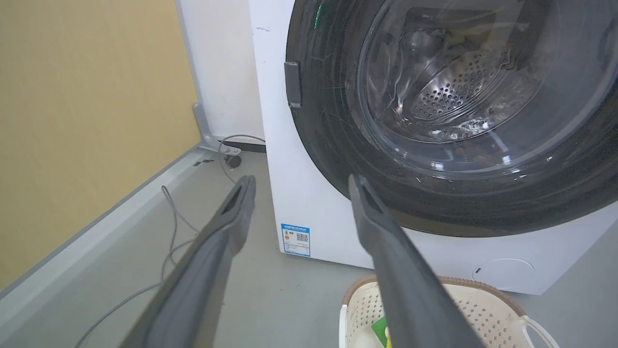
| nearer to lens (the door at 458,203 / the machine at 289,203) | The door |
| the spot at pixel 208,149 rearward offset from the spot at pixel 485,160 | 699 mm |
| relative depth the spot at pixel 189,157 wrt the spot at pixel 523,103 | 699 mm |
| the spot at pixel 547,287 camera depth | 477 mm |
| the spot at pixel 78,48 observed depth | 571 mm |
